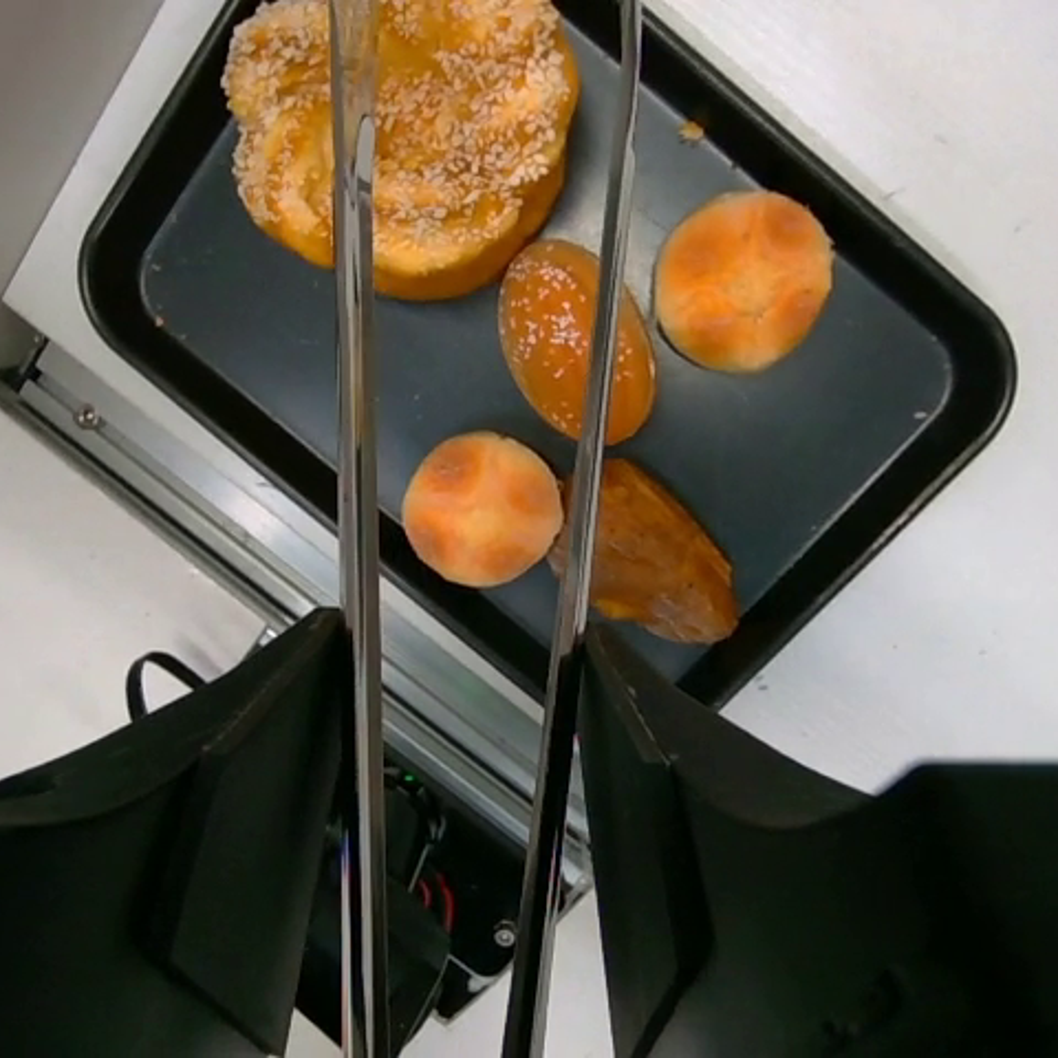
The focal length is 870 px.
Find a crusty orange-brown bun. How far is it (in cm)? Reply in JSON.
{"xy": [746, 263], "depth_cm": 32.0}
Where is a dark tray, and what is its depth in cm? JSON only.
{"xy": [805, 461], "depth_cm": 36.9}
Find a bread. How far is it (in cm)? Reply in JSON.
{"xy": [477, 82], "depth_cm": 27.3}
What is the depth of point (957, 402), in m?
0.351
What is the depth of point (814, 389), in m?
0.361
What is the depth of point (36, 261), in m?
0.396
